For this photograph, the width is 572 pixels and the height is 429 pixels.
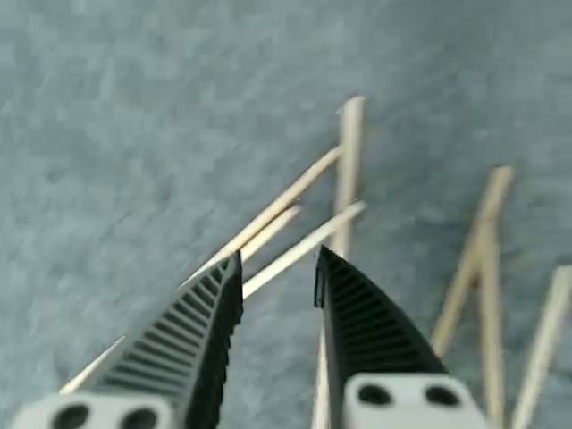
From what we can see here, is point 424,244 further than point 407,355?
Yes

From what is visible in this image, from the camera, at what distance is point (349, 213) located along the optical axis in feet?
0.631

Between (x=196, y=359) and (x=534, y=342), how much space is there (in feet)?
0.630

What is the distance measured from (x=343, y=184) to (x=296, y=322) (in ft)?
0.231

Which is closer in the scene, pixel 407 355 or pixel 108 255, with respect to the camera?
pixel 407 355

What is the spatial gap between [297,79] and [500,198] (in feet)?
0.358

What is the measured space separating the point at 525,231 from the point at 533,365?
0.070 m

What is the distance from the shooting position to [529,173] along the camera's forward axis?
188mm

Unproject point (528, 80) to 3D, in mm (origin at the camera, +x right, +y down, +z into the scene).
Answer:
(110, -58, 180)

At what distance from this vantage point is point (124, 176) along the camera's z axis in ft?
0.629

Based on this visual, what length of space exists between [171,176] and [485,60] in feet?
0.491

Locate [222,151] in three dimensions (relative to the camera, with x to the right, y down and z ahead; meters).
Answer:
(-0.026, -0.028, 0.188)

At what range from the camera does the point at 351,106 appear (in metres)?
0.182

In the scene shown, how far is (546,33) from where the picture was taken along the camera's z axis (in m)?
0.176

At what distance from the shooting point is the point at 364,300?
0.105 m

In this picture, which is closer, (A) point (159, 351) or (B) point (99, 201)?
(A) point (159, 351)

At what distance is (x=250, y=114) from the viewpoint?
0.604 feet

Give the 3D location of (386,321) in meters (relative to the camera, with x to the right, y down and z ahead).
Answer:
(0.026, 0.026, 0.097)

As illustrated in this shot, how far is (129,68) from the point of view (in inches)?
7.24

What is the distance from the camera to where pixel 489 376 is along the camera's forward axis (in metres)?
0.203

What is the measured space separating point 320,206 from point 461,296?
0.271 ft
